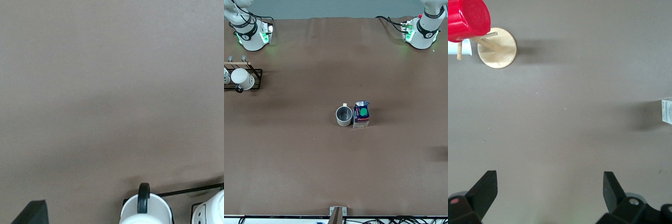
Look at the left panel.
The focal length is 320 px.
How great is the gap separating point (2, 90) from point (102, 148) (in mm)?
227

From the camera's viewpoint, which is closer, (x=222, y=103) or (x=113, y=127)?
(x=222, y=103)

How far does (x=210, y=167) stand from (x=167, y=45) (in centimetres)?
25.9

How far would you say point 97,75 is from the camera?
0.631m

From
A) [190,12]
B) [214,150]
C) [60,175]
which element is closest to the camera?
[190,12]

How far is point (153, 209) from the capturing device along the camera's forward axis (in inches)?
21.58

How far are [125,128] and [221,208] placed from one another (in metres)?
0.239

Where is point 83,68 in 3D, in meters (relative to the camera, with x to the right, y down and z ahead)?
(-0.054, -0.085, 0.633)

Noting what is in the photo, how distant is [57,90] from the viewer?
65.1 cm

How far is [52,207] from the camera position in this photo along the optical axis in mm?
709

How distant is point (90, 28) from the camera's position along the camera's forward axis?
2.012 feet

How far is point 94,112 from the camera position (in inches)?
25.54

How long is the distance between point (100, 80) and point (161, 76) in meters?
0.119

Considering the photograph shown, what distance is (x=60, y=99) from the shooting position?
0.654 metres

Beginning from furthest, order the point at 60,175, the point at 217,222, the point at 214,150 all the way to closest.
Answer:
the point at 60,175, the point at 214,150, the point at 217,222

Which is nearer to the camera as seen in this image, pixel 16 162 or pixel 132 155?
pixel 132 155

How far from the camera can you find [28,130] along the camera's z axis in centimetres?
67.9

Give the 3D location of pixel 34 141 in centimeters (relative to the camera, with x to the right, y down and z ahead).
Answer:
(-15.2, 5.8, 68.3)

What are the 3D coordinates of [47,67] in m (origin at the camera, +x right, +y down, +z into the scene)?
(-0.122, -0.087, 0.644)

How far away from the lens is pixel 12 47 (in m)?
0.646

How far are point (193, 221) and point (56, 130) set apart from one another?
0.316 meters

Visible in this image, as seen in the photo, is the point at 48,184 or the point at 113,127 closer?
the point at 113,127

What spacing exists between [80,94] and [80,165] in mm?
147
